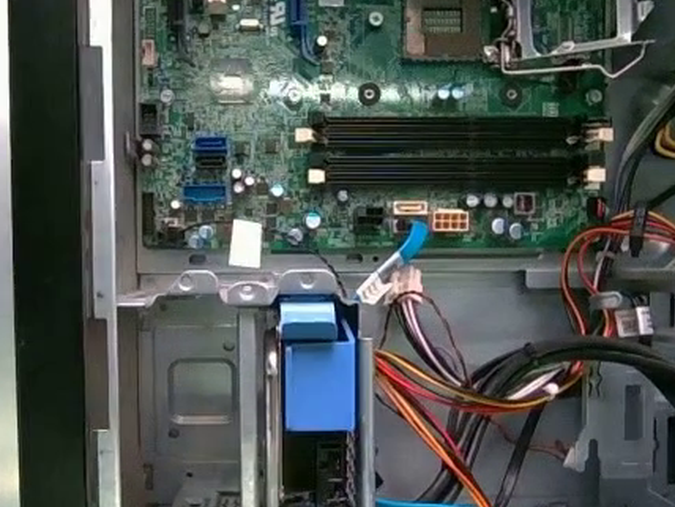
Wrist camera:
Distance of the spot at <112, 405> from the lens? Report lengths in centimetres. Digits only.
17.1
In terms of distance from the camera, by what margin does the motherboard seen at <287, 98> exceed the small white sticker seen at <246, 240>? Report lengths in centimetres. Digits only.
5.6
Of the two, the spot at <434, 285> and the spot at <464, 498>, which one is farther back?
spot at <434, 285>
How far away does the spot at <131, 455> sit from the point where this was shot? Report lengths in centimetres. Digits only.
29.8
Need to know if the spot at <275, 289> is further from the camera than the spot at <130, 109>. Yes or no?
no
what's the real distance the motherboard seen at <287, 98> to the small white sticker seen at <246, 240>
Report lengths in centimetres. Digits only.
9.4
